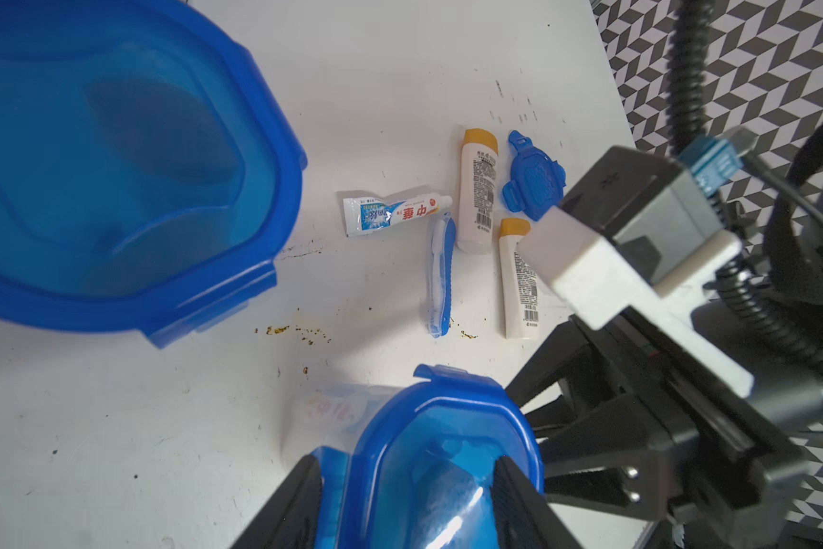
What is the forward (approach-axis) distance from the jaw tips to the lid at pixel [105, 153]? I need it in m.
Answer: Approximately 0.023 m
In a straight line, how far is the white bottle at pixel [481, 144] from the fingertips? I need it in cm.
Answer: Approximately 30.3 cm
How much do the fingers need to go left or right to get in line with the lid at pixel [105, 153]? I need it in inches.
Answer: 2.9 in to the left
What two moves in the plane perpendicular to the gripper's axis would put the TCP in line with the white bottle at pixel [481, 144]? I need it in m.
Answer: 0.088 m to the right, 0.060 m up
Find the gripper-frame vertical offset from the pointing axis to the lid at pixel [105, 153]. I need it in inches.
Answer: 3.1 in up
